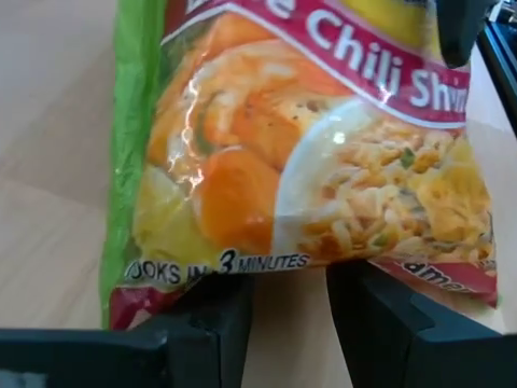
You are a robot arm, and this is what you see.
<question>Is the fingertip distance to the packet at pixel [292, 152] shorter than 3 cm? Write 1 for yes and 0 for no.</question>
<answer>0</answer>
